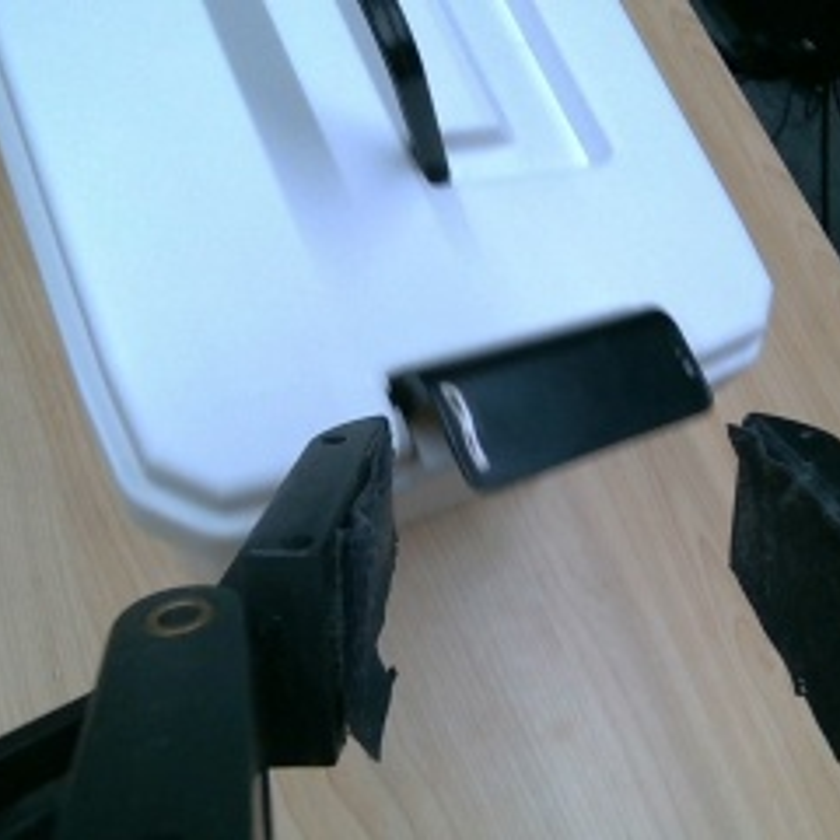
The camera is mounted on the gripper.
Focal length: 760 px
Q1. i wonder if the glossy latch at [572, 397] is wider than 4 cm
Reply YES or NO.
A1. NO

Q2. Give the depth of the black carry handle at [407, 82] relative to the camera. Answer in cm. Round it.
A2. Close to 16 cm.

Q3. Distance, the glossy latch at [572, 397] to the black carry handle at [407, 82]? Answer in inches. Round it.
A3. About 3 in, straight-line.

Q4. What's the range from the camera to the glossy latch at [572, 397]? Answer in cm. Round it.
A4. Roughly 16 cm from the viewpoint.

